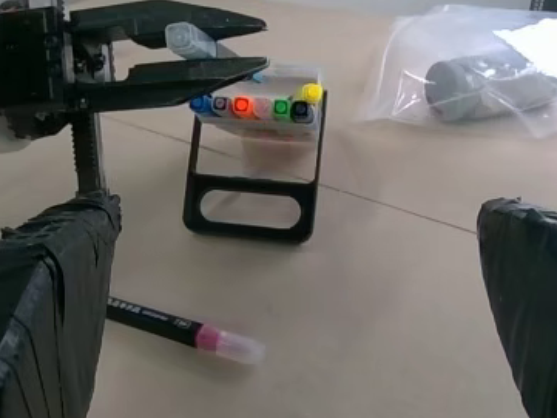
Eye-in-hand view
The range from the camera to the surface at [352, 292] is 31.2 centimetres.
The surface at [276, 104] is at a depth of 31.5 centimetres.
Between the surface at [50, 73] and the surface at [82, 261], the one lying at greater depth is the surface at [50, 73].
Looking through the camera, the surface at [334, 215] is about 36.7 centimetres away.
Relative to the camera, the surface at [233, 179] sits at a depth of 34.1 centimetres.
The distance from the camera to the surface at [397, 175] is 40.3 centimetres.
